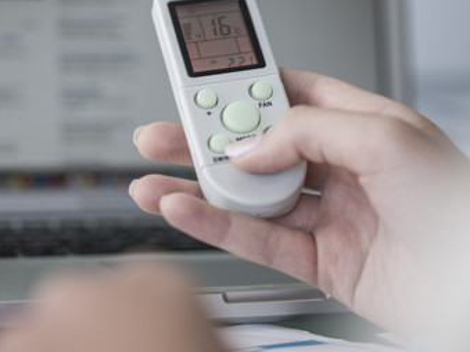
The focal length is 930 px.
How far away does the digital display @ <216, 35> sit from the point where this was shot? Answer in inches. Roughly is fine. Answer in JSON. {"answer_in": 19}
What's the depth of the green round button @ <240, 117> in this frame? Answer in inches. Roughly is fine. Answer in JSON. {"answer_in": 18}
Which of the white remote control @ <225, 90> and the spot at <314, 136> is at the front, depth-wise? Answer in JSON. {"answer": "spot at <314, 136>"}
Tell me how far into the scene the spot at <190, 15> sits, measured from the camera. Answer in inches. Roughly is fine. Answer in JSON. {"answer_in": 19}
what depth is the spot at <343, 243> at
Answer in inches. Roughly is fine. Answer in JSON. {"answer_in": 17}
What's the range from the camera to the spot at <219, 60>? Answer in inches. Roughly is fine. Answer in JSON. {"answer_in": 19}
